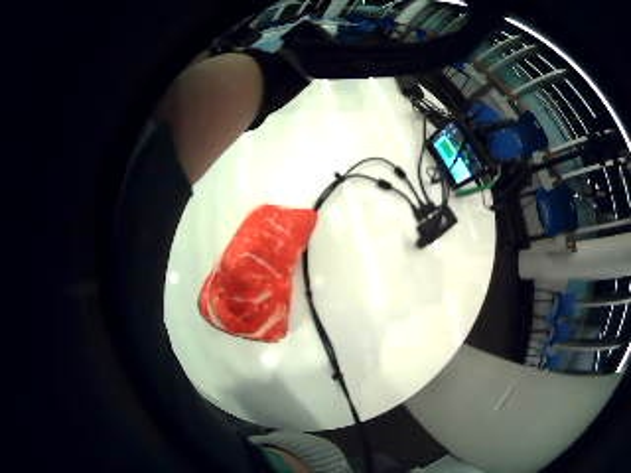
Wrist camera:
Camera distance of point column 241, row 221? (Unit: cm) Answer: 16.4cm
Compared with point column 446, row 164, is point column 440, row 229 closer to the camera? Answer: yes
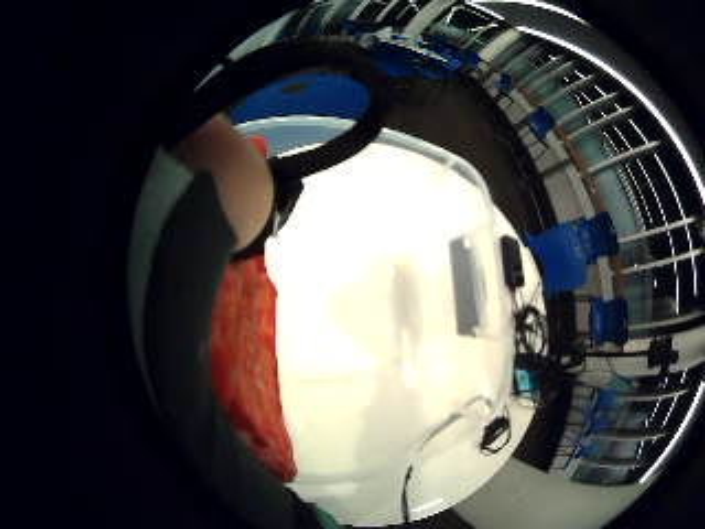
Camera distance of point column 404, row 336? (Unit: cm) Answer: 29.2cm
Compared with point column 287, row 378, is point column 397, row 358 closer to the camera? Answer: no
